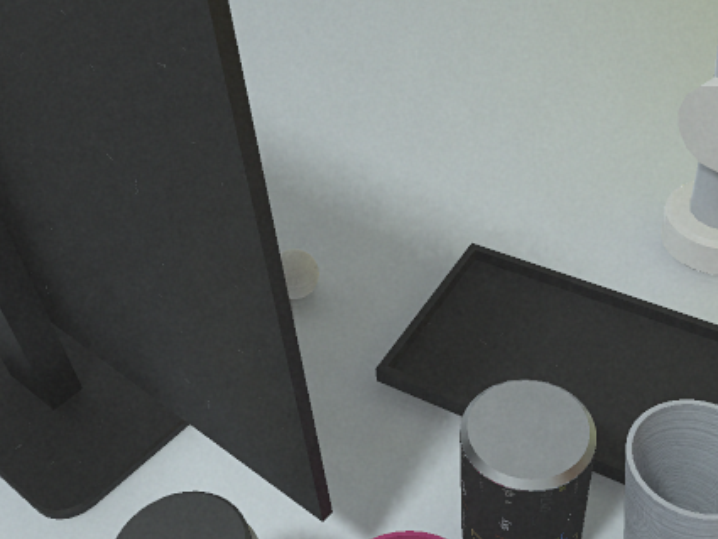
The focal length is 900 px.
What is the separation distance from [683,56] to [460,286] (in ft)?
1.392

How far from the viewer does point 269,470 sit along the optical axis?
498 mm

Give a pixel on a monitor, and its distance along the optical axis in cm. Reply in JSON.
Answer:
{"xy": [81, 181], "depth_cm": 43.7}

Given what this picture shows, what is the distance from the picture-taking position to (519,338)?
2.195 feet

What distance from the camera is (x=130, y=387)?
660 millimetres

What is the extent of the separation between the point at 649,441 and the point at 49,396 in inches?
16.09

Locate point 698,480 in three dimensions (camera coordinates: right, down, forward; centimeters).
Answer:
(19.8, 12.3, 51.0)

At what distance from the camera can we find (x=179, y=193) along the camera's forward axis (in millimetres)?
373

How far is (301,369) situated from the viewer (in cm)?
40.9

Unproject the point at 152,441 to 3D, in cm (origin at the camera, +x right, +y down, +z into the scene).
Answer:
(-14.1, 11.8, 62.3)

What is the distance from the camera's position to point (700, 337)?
654 millimetres

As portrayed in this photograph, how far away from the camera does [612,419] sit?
607 mm

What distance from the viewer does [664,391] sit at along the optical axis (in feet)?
2.037

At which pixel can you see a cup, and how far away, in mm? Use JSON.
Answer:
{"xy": [693, 477], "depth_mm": 511}

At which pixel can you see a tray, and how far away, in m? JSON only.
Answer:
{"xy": [568, 348], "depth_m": 0.657}
